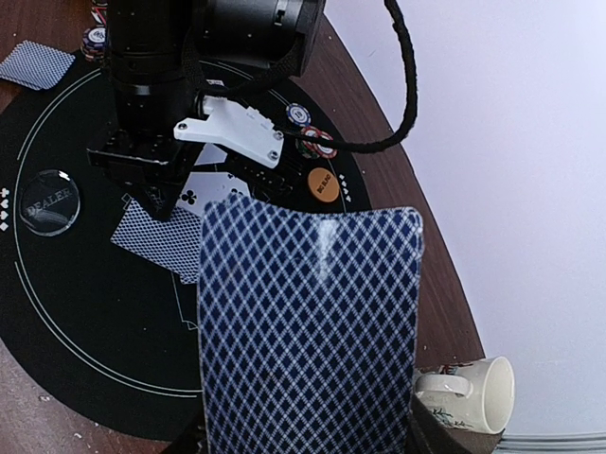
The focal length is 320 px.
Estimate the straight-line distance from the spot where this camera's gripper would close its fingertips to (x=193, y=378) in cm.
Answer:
21.0

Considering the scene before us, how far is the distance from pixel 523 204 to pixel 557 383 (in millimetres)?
347

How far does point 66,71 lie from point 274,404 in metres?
0.392

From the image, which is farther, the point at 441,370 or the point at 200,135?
the point at 441,370

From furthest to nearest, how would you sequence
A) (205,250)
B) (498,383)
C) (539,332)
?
(539,332)
(498,383)
(205,250)

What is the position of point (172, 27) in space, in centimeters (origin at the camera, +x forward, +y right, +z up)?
(14.2, -7.3, 10.7)

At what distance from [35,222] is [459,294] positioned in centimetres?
61.3

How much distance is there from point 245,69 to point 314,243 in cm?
41.2

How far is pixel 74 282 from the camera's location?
0.223m

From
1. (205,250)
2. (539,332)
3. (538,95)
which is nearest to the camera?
(205,250)

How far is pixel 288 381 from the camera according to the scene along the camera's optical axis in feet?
0.215

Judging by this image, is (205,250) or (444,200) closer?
(205,250)

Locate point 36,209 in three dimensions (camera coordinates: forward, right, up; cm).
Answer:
(21.5, -24.1, 1.3)

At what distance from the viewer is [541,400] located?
17.45 inches

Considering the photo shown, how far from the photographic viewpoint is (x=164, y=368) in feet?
0.800

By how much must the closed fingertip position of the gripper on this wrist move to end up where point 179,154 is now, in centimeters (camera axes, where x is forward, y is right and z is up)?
(9.5, -8.2, 9.8)

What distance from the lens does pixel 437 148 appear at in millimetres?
520

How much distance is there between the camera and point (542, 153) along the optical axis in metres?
0.389

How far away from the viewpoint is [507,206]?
17.82 inches

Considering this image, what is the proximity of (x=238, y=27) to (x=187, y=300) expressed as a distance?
0.762 feet

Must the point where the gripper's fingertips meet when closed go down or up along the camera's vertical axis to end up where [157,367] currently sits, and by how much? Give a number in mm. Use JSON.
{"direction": "down", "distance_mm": 70}

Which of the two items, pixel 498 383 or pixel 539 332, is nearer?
pixel 498 383

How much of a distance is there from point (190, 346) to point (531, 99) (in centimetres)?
54.8

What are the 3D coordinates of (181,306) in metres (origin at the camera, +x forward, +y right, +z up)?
(0.271, -0.115, -0.075)

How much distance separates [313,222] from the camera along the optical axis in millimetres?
72

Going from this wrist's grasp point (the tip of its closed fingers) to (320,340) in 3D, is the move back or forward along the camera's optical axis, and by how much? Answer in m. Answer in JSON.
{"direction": "back", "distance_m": 0.024}

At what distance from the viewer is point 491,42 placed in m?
0.395
